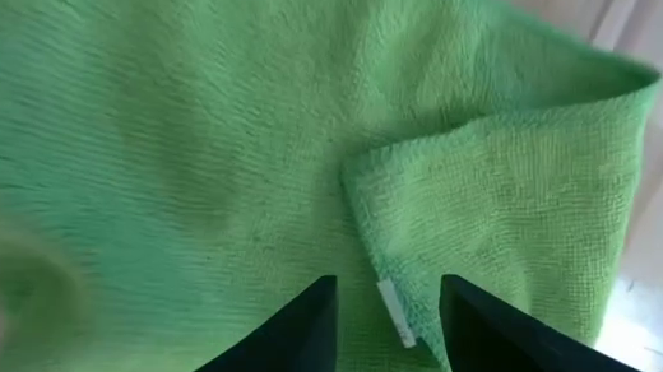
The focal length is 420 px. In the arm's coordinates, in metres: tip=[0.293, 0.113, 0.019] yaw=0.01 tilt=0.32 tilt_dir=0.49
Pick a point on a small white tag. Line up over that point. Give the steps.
Small white tag: at (394, 315)
Where the gripper would land: (359, 260)
Gap right in the image ≈ 0.012 m
Gap up in the image ≈ -0.019 m
Image right, in the arm's axes = (cos(yaw), sin(yaw)) = (cos(0.01), sin(0.01)) = (1.000, 0.010)
Image up, in the arm's axes = (-sin(yaw), cos(yaw)) = (-0.010, 1.000)
Move = gap right × image right + gap up × image up = 0.012 × (1.000, 0.010) + (-0.019) × (-0.010, 1.000) = (0.012, -0.019) m
New position = tip + move = (0.293, 0.113) + (0.012, -0.019) = (0.305, 0.094) m
Distance to move = √(0.012² + (-0.019)²) = 0.022 m
Lined up before the move (within 0.02 m)? 0.022 ≥ 0.02, so no
